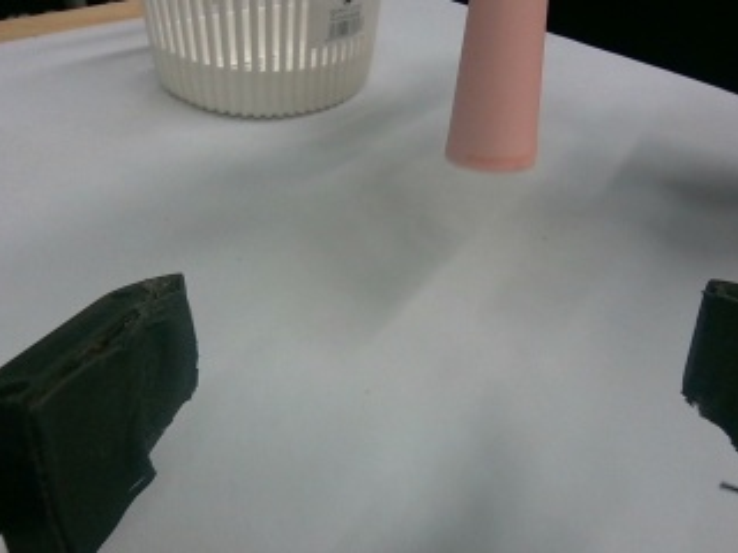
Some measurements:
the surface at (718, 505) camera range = 16.1 centimeters
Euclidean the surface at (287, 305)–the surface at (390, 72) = 26.0 centimeters
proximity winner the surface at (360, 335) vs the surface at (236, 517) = the surface at (236, 517)
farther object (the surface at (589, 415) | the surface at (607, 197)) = the surface at (607, 197)
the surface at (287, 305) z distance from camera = 20.4 centimeters
